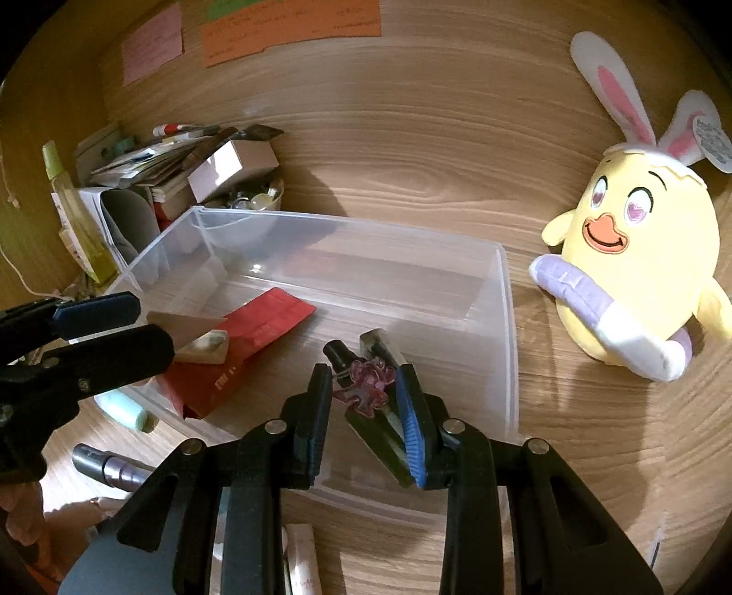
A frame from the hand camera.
farther object (point 433,222 | point 426,83): point 433,222
point 356,238 camera range (mm): 193
point 368,245 depth (mm): 194
camera proximity point 493,478 vs point 203,158: point 493,478
distance camera to point 457,197 (mm): 262
